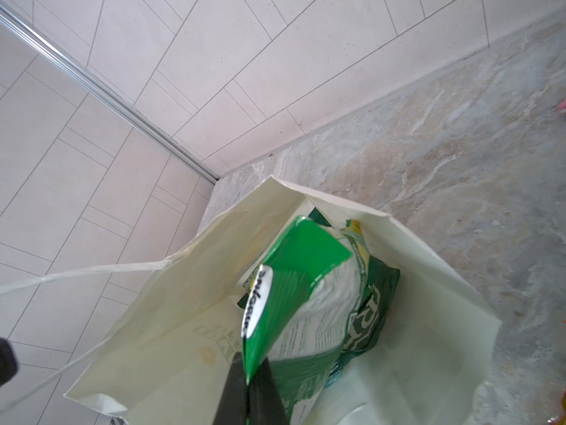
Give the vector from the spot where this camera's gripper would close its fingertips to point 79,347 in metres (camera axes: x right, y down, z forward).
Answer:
(-0.505, 0.264, 0.428)

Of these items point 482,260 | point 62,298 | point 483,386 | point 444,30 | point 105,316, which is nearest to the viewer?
point 483,386

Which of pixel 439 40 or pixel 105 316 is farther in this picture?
pixel 105 316

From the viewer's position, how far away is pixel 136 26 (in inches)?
19.13

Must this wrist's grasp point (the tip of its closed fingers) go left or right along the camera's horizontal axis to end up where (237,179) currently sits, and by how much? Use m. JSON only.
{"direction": "left", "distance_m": 0.133}

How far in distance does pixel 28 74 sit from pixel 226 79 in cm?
49.7

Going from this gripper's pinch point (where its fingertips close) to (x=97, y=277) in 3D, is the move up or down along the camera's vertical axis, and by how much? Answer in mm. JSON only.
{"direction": "down", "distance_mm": 107}

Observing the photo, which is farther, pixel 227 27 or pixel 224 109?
pixel 224 109

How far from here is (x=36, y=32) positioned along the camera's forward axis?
531mm

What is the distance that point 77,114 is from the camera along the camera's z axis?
59.1 centimetres

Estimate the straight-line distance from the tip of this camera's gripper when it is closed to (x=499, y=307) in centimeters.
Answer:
27.0

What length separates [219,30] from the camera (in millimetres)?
468

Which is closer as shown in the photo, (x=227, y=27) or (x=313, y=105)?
(x=227, y=27)

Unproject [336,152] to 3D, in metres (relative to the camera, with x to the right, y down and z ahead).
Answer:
(0.101, -0.108, 0.501)

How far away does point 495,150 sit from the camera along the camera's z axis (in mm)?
326

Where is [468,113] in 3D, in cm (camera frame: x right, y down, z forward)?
(24.5, -12.3, 37.2)

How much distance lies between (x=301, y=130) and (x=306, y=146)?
2.64 inches

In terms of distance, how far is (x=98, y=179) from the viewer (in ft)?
2.00

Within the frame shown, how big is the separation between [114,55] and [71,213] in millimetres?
386

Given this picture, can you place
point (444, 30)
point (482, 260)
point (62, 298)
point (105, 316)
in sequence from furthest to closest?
point (105, 316) → point (62, 298) → point (444, 30) → point (482, 260)

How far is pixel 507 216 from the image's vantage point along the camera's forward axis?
0.933 ft

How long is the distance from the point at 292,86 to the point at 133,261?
61.2cm

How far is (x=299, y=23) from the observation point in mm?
440

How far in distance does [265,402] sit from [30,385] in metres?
0.76

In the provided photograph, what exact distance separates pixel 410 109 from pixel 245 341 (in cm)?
46.7

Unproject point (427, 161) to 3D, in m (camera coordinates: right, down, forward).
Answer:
(0.198, -0.064, 0.372)

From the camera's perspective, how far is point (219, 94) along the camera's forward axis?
586mm
